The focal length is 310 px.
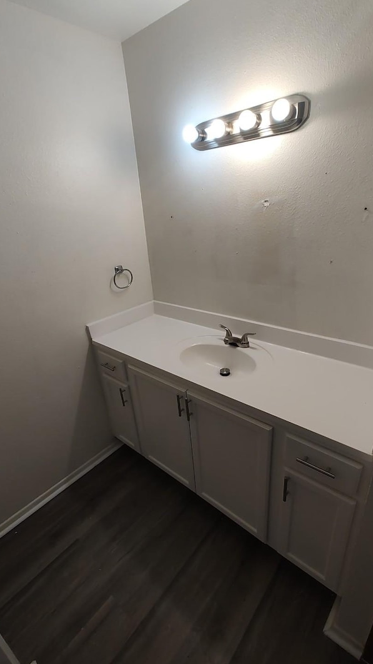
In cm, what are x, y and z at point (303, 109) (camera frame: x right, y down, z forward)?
(40, -77, 105)

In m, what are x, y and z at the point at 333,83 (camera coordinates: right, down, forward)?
(0.48, -0.81, 1.00)

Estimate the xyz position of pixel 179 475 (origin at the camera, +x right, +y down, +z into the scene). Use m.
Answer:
(-0.03, 0.73, 1.56)

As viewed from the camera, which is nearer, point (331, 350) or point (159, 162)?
point (331, 350)

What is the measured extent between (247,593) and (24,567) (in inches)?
39.0

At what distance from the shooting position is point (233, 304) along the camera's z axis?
1.56 meters

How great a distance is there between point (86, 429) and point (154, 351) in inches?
28.2

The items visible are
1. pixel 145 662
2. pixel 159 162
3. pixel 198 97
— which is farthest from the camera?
pixel 159 162

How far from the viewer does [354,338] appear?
1.22 metres

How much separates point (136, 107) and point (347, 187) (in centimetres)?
116

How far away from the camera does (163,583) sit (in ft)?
4.20

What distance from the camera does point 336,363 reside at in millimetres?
1263

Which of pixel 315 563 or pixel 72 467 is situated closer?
pixel 315 563

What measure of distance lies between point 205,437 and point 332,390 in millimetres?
543

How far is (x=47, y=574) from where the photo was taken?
135 centimetres

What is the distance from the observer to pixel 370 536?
0.85 meters

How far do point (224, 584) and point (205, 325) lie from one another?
1.17m

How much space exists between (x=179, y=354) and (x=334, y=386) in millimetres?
679

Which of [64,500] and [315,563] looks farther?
[64,500]

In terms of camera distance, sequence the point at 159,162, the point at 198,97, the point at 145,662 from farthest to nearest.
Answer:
the point at 159,162 → the point at 198,97 → the point at 145,662

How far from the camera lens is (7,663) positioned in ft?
2.50

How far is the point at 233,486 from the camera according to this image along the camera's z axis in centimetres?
129

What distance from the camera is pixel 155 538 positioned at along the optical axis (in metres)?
1.45
